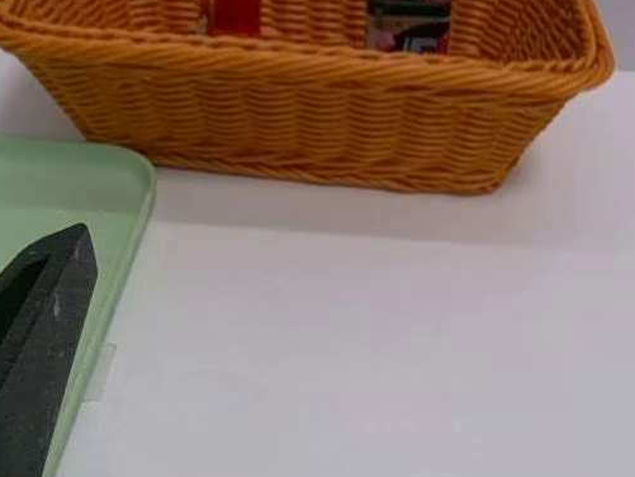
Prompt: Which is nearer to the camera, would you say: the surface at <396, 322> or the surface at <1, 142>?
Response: Closer: the surface at <396, 322>

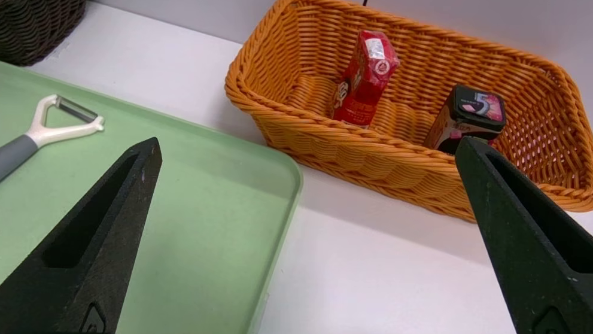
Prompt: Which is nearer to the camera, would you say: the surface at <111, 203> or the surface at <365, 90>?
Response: Closer: the surface at <111, 203>

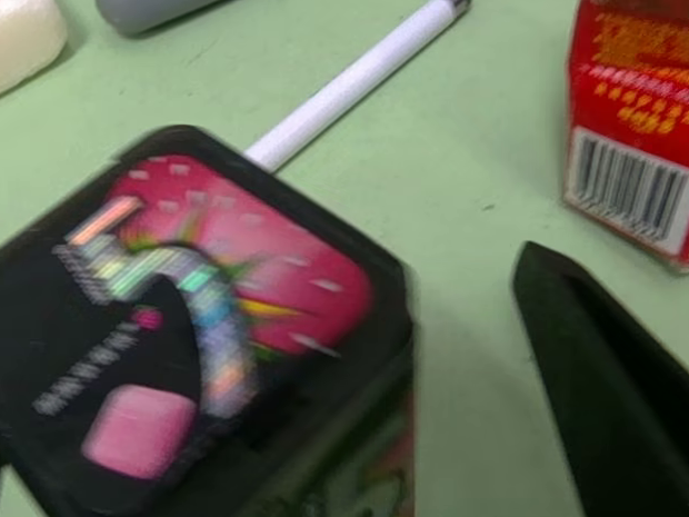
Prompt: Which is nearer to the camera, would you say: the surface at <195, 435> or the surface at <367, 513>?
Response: Closer: the surface at <195, 435>

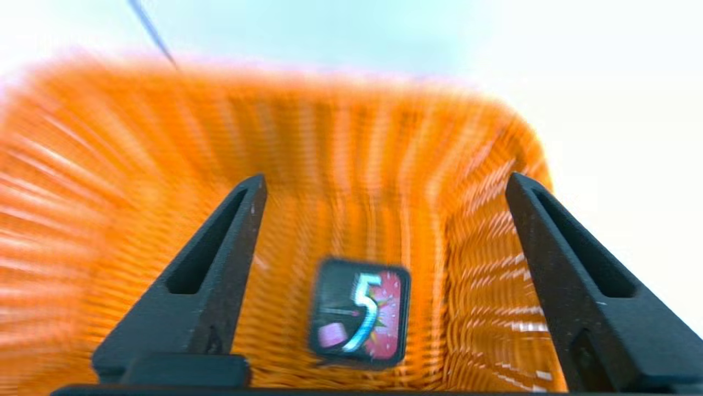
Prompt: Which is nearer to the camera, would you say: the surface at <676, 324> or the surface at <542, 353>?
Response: Closer: the surface at <676, 324>

